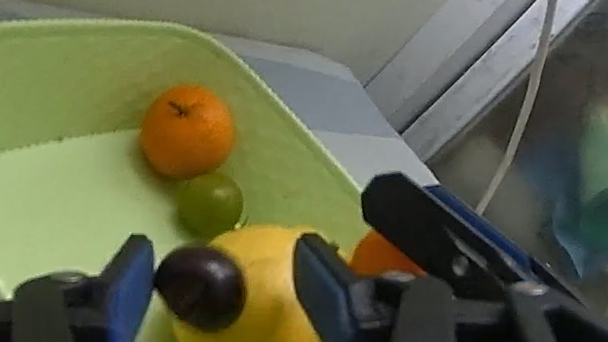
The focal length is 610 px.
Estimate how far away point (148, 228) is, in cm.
24.3
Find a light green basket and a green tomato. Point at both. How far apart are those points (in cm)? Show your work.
Light green basket: pixel (17, 119), depth ≈ 22.2 cm
Green tomato: pixel (211, 204), depth ≈ 24.6 cm
Difference in the image plane ≈ 8.2 cm
Depth difference = 24.6 - 22.2 = 2.4 cm
Total distance = sqrt(difference in the image plane^2 + depth difference^2) = sqrt(8.2^2 + 2.4^2) = 8.5 cm
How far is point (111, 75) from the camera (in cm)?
25.4
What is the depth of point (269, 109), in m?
0.28
